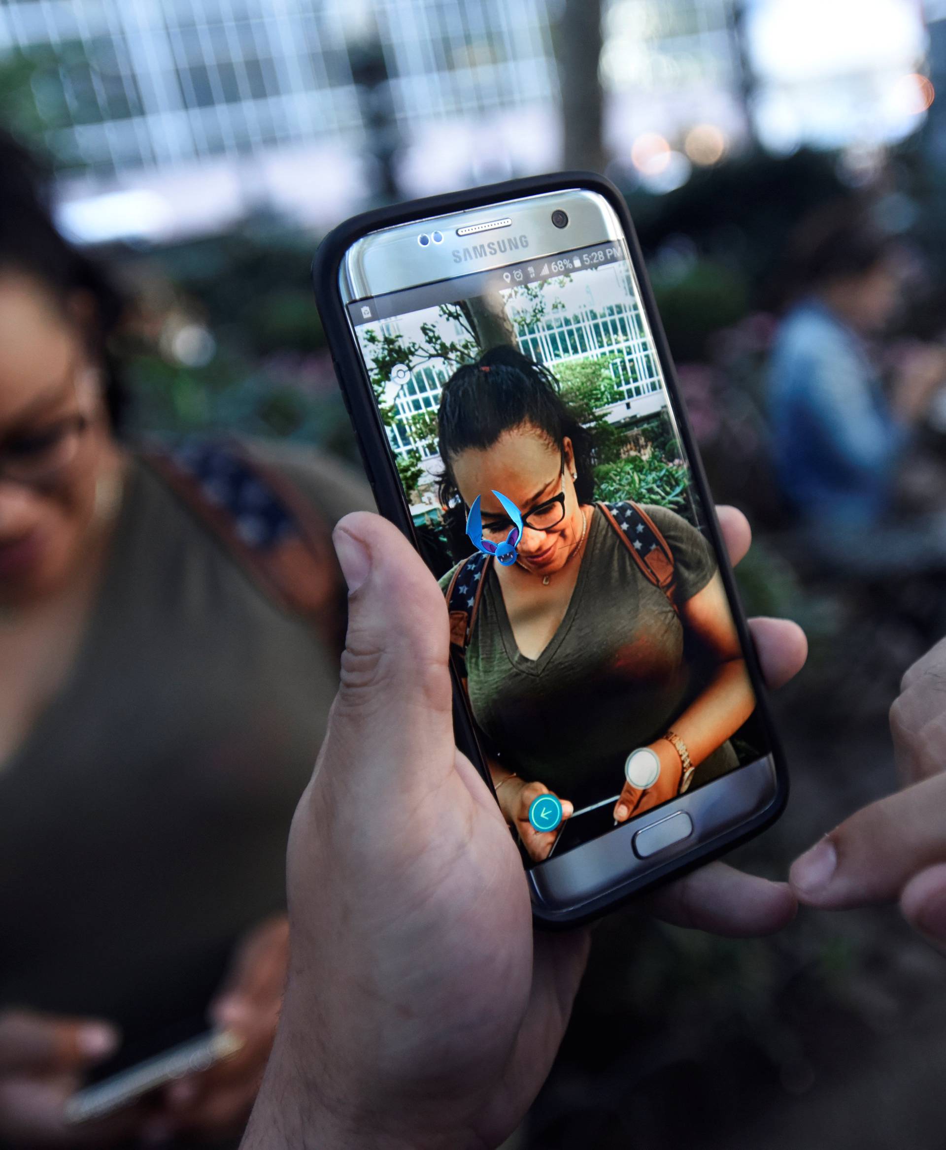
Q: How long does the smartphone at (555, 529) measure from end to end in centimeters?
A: 14.8 cm
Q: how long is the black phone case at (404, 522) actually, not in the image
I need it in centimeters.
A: 14.4 cm
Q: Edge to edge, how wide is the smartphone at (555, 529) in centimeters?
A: 6.0 cm
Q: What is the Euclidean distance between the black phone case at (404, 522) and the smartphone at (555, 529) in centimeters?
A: 3.2 cm
